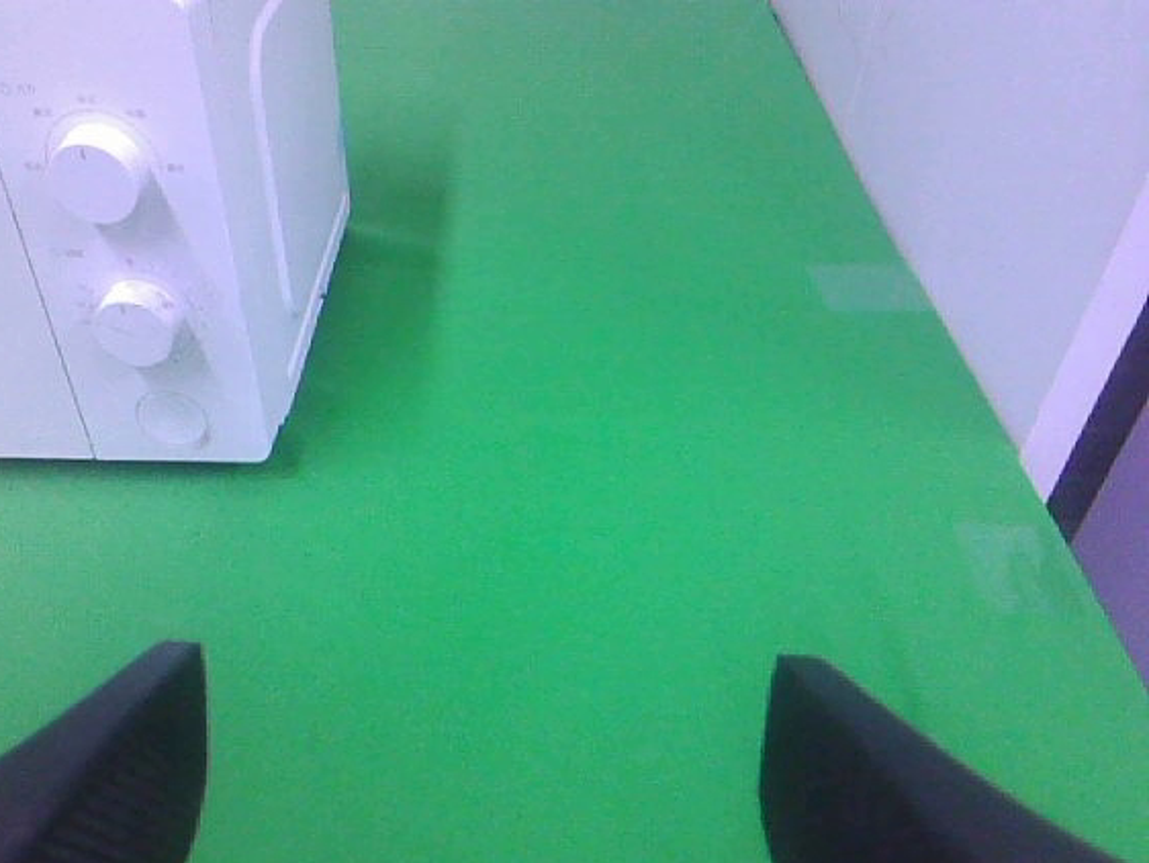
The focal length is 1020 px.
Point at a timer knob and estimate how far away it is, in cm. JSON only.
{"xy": [97, 172], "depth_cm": 41.7}
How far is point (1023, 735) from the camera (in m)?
0.432
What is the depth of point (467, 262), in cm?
71.8
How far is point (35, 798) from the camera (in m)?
0.082
